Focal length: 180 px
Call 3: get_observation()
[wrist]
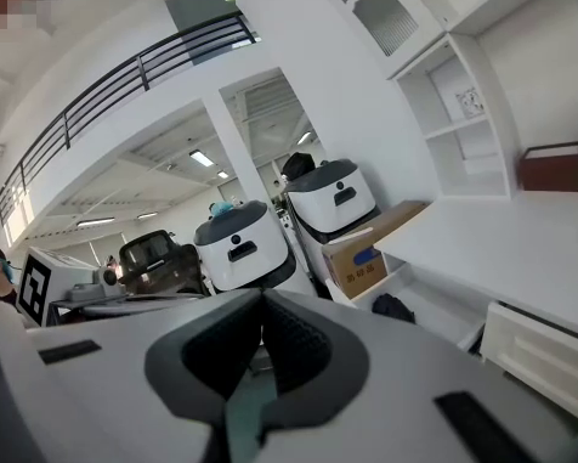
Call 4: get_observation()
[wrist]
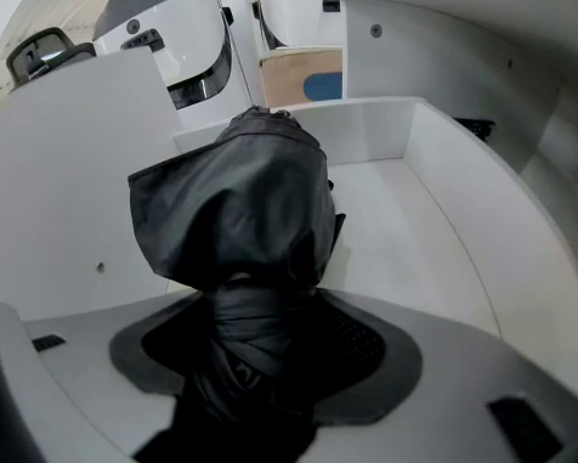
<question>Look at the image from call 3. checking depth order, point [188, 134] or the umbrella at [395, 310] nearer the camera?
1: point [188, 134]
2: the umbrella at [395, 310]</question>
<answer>2</answer>
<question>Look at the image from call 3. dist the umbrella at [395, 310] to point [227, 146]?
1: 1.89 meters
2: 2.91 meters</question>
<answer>1</answer>
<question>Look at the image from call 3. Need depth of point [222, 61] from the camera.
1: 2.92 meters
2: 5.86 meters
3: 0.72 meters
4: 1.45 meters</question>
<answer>4</answer>
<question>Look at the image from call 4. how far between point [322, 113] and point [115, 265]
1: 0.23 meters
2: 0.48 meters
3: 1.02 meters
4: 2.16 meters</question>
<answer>1</answer>
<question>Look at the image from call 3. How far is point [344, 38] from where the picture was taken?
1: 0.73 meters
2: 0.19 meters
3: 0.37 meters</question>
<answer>1</answer>
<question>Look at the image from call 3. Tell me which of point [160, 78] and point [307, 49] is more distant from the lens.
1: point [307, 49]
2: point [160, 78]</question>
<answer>2</answer>
